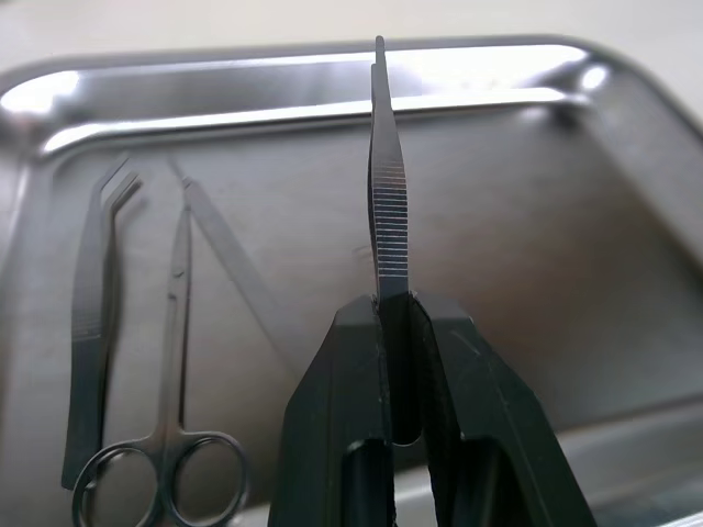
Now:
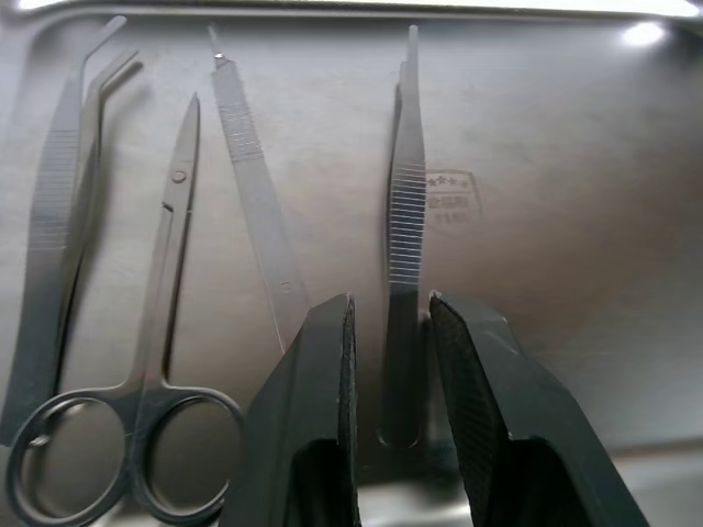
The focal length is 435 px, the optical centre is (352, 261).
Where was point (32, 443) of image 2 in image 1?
[87, 486]
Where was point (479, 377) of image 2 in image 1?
on the gripper
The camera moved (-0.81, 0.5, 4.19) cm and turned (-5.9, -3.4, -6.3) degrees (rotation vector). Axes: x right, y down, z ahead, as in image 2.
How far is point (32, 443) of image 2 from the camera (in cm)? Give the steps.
Same point in image 1: (87, 486)
Lens distortion: small
Corrected for the turn = (87, 486) rotated by (5.9, 3.4, 6.3) degrees = (112, 399)
Parallax in x = 112 - 32 = 80 px
Pixels from centre = 112 - 352 = -240 px
Depth = (focal length * move right - pixels from centre * move ahead) / parallax = (435 * (-0.81) - (-240) * 4.19) / 80 = (-352.35 - (-1005.6)) / 80 = 653.25 / 80 = 8.2 cm
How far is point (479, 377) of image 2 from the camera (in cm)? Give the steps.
Same point in image 1: it moves with the camera, so can't triangulate
Depth by eye ≈ 6.8 cm
